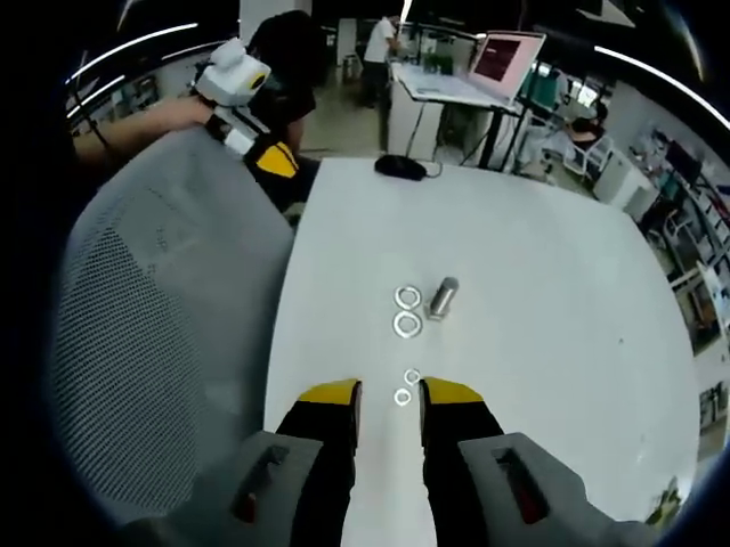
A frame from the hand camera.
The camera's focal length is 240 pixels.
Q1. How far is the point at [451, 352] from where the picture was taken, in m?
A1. around 0.273 metres

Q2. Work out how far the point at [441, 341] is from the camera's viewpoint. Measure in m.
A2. around 0.282 metres

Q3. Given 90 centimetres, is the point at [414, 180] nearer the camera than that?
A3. yes

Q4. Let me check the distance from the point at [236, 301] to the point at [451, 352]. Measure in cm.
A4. around 26.9 centimetres

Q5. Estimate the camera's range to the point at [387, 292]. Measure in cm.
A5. around 31.8 centimetres

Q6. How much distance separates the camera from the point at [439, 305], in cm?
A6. around 27.6 centimetres

